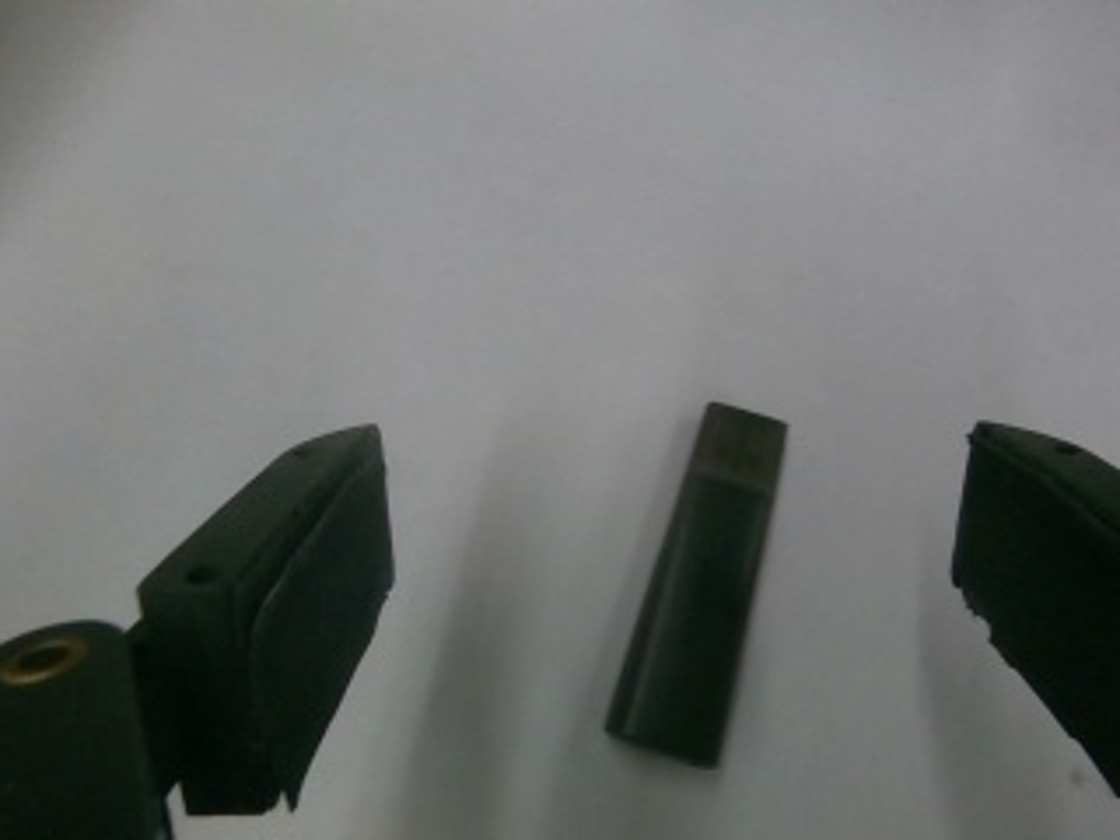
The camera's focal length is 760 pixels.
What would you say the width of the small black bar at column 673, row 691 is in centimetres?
1.7 centimeters
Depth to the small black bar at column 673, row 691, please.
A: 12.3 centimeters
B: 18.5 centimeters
A
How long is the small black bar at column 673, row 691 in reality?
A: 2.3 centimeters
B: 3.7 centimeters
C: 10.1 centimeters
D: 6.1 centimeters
D
